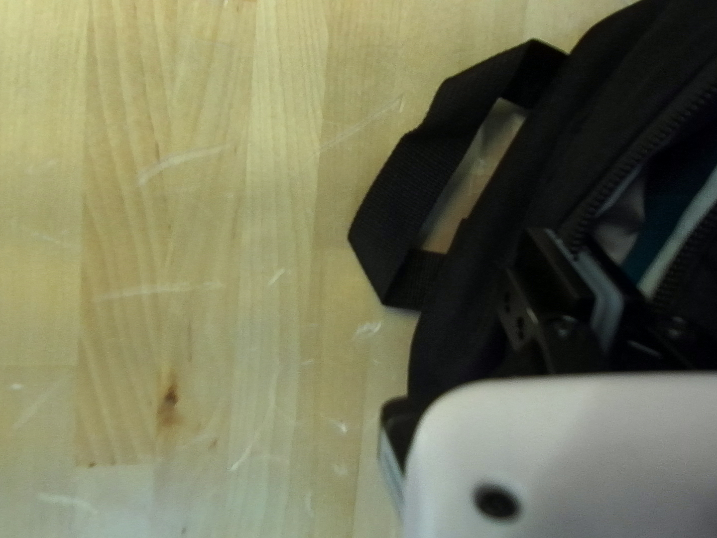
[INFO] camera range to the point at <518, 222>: 21.1 centimeters
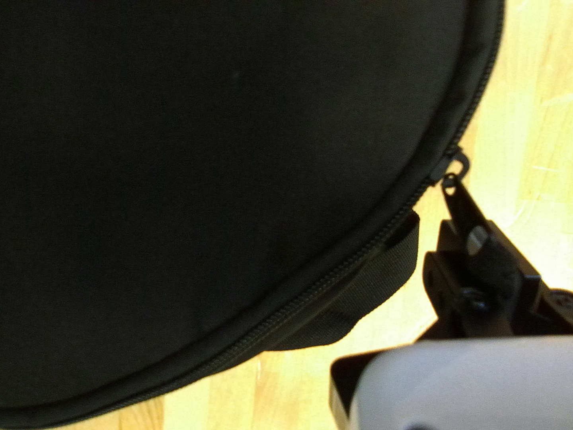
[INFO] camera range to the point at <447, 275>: 12.9 centimeters
